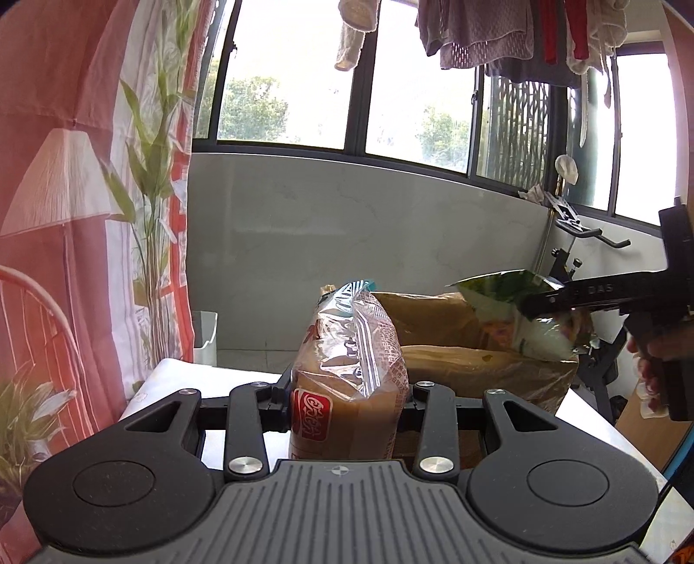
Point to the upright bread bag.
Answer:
(351, 369)

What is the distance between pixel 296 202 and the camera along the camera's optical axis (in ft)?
4.84

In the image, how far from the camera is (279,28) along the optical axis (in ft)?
4.09

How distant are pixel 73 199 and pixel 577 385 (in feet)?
7.05

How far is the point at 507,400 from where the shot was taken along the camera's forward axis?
0.09m

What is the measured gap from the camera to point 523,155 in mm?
1889

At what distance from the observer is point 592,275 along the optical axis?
59.56 inches

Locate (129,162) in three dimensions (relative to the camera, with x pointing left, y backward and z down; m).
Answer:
(0.359, -0.434, -0.223)

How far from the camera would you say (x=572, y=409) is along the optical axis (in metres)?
0.54

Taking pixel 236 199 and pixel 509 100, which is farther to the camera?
pixel 509 100

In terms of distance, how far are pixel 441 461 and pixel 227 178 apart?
1.52m

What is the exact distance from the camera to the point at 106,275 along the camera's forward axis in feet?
1.36

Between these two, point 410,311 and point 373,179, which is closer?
point 410,311

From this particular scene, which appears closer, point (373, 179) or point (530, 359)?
point (530, 359)

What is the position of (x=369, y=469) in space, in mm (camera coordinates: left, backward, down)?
(-6, -60, 36)

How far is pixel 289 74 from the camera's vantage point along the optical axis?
1366 millimetres

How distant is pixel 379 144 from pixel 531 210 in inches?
41.72

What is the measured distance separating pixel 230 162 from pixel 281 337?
92.3 cm
